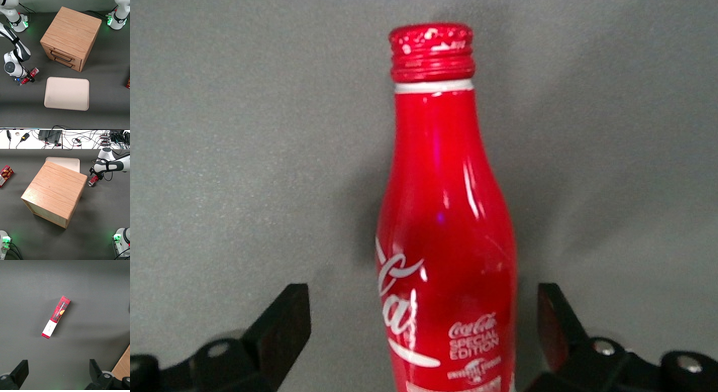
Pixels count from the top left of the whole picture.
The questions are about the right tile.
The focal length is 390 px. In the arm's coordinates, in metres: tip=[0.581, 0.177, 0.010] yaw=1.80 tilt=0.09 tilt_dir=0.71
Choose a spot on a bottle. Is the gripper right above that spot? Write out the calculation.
Bottle: at (444, 247)
Spot straight below the gripper: (419, 291)
Error right in the image: about 0.009 m
Error up in the image: about 0.032 m
Image right, in the arm's axes = (cos(yaw), sin(yaw)) = (cos(1.80), sin(1.80)) = (-0.227, 0.974)
Image up, in the arm's axes = (-sin(yaw), cos(yaw)) = (-0.974, -0.227)
Move = error right * image right + error up * image up = 0.009 * (-0.227, 0.974) + 0.032 * (-0.974, -0.227) = (-0.033, 0.002) m
New position = tip + move = (0.581, 0.177) + (-0.033, 0.002) = (0.548, 0.179) m
Distance to move = sqrt((-0.033)^2 + 0.002^2) = 0.033 m
Lined up (within 0.02 m)? 0.033 >= 0.02, so no
